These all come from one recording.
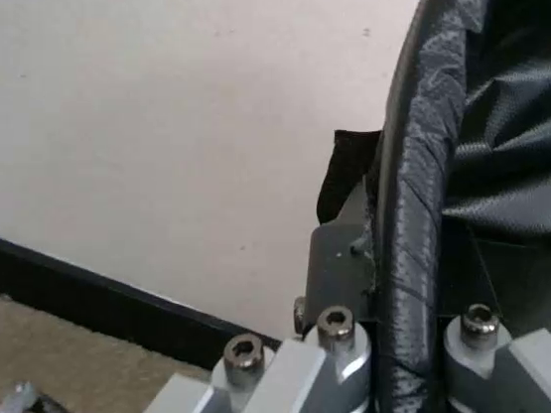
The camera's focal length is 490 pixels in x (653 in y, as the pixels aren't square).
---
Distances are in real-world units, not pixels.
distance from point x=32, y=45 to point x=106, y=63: 6.0cm
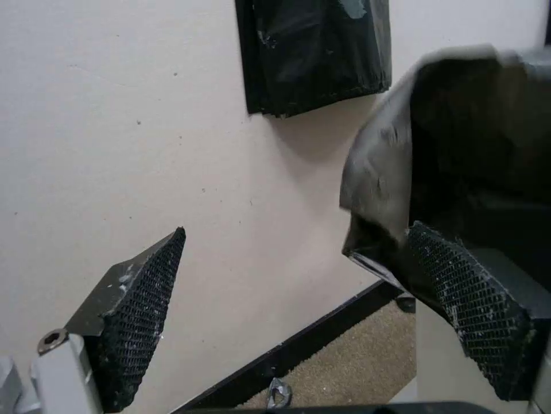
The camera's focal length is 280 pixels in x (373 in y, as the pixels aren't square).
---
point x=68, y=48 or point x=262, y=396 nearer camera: point x=68, y=48
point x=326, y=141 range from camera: 54.3cm
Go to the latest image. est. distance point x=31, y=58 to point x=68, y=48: 4.0cm
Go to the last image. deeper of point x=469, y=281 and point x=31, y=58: point x=31, y=58
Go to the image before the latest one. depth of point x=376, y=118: 42.1cm
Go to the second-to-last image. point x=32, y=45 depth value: 43.1cm
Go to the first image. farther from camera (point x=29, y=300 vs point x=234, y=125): point x=29, y=300
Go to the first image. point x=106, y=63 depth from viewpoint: 43.0cm
